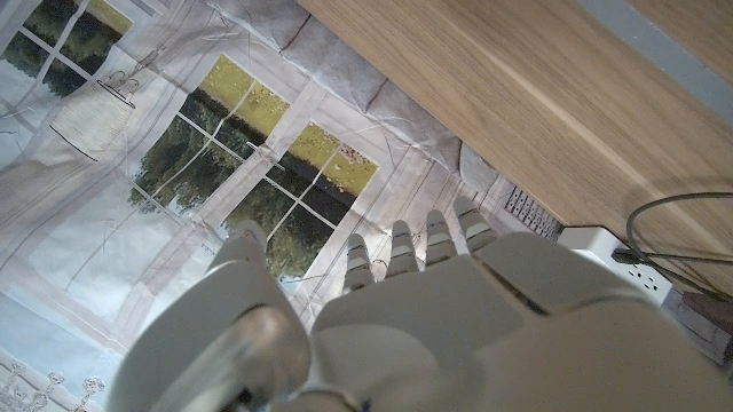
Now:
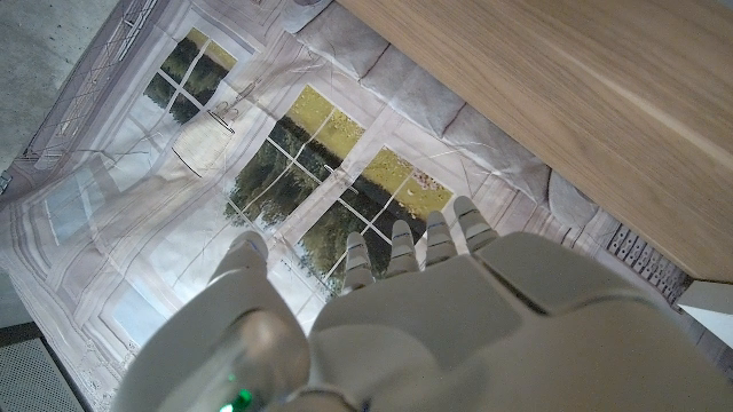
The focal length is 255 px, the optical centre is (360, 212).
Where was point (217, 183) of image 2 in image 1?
[117, 166]
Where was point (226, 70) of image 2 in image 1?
[118, 33]
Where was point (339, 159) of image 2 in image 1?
[263, 136]
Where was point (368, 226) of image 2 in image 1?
[296, 202]
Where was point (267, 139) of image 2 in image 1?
[178, 114]
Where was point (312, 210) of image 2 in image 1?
[235, 189]
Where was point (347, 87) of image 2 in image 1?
[267, 59]
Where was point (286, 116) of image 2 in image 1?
[200, 88]
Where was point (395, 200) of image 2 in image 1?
[323, 175]
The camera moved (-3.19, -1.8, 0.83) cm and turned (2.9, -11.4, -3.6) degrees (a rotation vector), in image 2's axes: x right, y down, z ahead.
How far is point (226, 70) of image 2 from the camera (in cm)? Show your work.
In image 1: (118, 33)
Lens distortion: small, but non-square pixels can throw off triangulation
Depth ≈ 57.1 cm
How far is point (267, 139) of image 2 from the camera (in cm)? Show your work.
In image 1: (178, 114)
Lens distortion: small, but non-square pixels can throw off triangulation
Depth ≈ 50.3 cm
